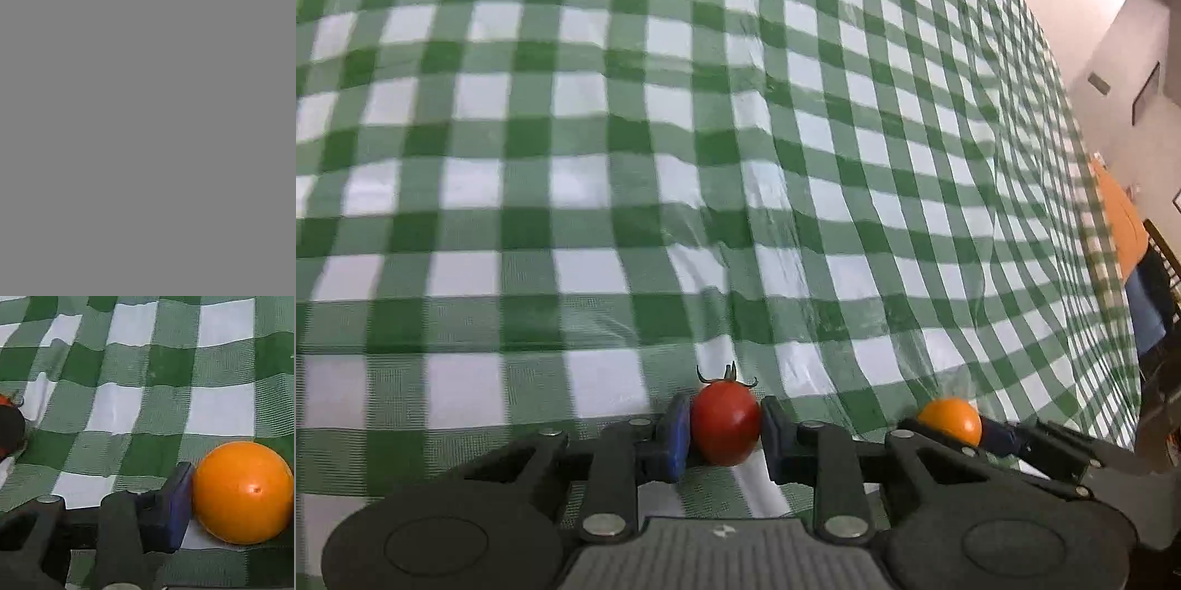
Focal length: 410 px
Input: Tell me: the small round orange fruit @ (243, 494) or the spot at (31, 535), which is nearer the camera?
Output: the spot at (31, 535)
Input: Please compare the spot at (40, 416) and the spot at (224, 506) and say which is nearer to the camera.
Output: The spot at (224, 506) is closer to the camera.
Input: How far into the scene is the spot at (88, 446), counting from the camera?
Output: 20.6 cm, roughly.
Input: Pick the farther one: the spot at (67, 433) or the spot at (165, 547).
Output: My answer is the spot at (67, 433).
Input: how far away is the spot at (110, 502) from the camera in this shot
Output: Approximately 9.9 cm.
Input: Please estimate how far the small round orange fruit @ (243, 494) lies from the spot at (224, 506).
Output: Straight line: 0.7 cm.
